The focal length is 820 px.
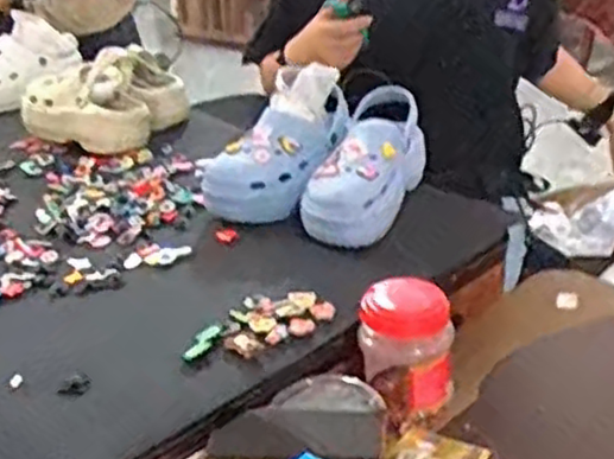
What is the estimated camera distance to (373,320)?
32.02 inches

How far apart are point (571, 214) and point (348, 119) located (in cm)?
84.2

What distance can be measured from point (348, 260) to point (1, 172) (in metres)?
0.641

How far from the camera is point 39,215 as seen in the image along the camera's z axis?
3.691ft

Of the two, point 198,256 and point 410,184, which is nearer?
point 198,256

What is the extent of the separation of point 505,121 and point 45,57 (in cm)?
85.0

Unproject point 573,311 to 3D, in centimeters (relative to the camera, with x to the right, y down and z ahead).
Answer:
(33.6, 10.5, 105.3)

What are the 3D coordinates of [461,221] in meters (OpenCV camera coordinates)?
(0.200, -0.009, 1.086)

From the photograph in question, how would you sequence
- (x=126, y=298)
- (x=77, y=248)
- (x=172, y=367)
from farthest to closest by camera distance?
(x=77, y=248) → (x=126, y=298) → (x=172, y=367)

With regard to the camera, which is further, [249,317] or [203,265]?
[203,265]

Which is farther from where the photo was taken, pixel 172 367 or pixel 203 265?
pixel 203 265

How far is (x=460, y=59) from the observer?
1295 millimetres

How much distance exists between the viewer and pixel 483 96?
1348 millimetres

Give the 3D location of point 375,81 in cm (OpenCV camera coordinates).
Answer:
(9.1, -19.7, 113.4)

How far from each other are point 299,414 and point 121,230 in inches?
17.21

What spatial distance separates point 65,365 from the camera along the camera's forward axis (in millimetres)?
808

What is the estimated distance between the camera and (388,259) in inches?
39.57

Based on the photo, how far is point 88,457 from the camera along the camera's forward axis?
0.698m

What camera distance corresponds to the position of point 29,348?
0.844 meters

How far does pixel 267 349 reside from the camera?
82.5 cm

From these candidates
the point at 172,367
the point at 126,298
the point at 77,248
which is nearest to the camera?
the point at 172,367

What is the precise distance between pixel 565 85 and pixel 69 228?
913mm

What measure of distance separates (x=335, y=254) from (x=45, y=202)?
448 millimetres
